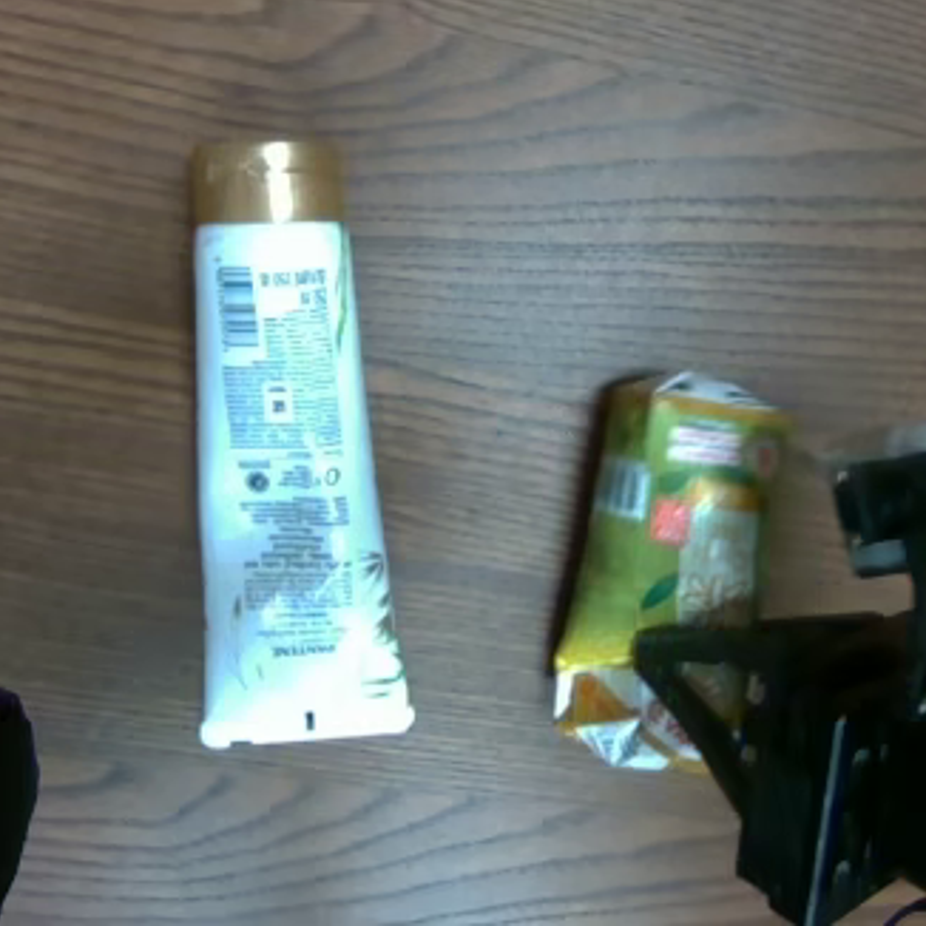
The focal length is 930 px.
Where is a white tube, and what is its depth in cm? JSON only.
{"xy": [305, 666], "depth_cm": 32.5}
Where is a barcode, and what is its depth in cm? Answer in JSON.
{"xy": [620, 498], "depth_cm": 32.1}
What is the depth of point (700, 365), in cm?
35.7
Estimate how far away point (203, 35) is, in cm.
32.0
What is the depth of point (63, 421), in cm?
32.5
